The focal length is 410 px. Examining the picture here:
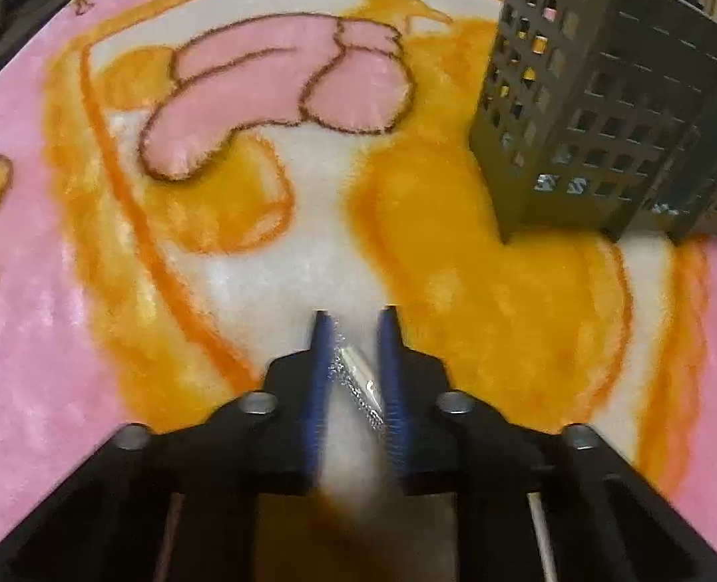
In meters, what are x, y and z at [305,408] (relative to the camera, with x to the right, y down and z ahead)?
(-0.010, 0.024, 0.080)

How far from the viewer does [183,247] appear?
0.437 feet

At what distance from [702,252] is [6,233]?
336mm

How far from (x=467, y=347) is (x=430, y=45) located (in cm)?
20.0

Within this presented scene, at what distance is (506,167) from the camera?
5.75 inches

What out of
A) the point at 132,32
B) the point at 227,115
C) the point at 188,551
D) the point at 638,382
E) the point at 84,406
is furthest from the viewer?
the point at 132,32

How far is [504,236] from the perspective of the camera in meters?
0.151

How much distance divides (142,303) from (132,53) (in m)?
0.179

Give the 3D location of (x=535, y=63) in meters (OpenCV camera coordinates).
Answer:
(0.062, -0.076, 0.115)

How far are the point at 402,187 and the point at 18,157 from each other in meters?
0.188

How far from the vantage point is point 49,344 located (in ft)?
0.354

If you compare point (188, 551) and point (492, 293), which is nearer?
point (188, 551)

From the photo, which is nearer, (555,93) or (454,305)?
(555,93)

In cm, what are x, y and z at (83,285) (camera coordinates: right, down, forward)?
(-9.5, 0.2, 12.0)

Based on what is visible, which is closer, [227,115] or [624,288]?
[624,288]

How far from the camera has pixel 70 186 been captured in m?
0.139

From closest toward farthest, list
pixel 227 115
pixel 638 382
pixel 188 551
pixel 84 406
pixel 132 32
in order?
pixel 188 551 → pixel 84 406 → pixel 638 382 → pixel 227 115 → pixel 132 32

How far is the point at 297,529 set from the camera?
9.6cm

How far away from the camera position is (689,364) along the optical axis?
131 mm

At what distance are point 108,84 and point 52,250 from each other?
0.375 ft

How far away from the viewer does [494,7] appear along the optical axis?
11.37 inches

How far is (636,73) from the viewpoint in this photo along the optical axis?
0.090 m

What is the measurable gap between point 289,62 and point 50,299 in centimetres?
17.0
